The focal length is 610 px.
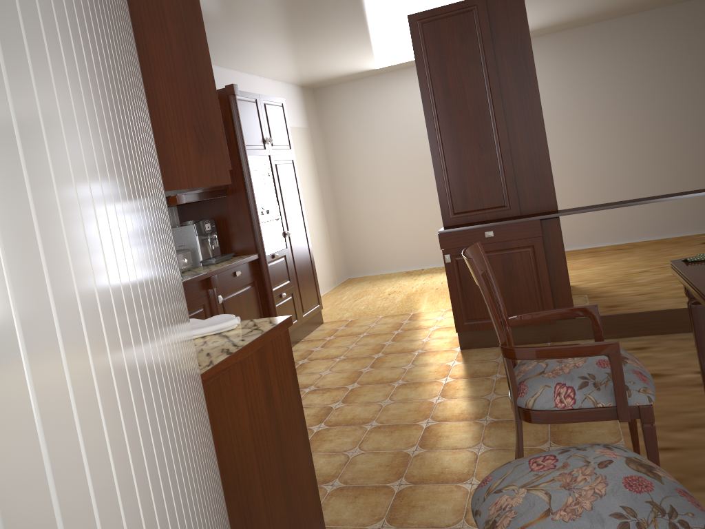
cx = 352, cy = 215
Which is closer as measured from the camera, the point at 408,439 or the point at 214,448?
the point at 214,448

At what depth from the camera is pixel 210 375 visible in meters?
1.48

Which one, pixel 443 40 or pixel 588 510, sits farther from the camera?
pixel 443 40

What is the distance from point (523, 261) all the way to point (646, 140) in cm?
380

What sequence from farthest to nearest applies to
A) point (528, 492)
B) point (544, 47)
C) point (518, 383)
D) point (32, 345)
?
point (544, 47) > point (518, 383) > point (528, 492) > point (32, 345)

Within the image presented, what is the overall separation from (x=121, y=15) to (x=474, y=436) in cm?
230

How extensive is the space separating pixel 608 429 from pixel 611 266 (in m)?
3.51

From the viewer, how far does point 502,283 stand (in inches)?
149

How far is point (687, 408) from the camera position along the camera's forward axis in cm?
261

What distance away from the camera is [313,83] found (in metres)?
7.30

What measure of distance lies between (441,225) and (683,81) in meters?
3.04

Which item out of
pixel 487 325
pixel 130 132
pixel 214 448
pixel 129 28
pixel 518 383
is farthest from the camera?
pixel 487 325

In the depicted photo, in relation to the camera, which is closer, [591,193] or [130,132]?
[130,132]

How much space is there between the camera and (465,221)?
3975mm

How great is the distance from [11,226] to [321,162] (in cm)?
740

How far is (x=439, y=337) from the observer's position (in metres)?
4.35

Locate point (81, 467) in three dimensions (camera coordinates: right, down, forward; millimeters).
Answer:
(-119, 110, 267)

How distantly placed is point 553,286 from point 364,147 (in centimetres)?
424

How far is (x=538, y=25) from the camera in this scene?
626 cm

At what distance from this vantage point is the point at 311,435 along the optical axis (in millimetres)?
3014

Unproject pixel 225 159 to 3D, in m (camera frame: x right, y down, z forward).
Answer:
(-0.37, -0.16, 1.76)

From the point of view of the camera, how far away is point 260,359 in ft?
5.69

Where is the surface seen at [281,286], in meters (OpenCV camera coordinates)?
(-0.55, 0.55, 4.75)
